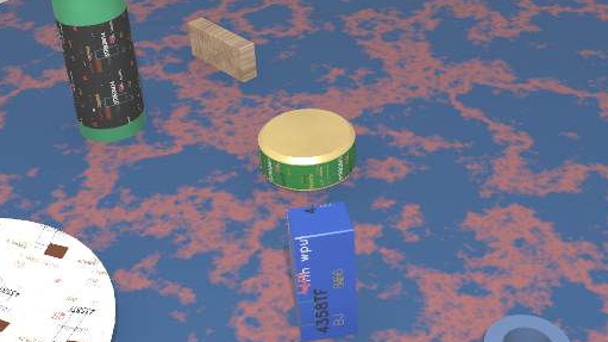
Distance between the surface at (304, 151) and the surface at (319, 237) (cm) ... 18.7
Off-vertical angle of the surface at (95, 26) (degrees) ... 0
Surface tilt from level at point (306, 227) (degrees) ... 0
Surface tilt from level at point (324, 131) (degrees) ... 0
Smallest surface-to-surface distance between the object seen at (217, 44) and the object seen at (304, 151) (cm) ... 12.1
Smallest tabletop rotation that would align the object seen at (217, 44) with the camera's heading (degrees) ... 39
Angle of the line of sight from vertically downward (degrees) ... 54
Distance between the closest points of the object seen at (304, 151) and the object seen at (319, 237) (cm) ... 13.3
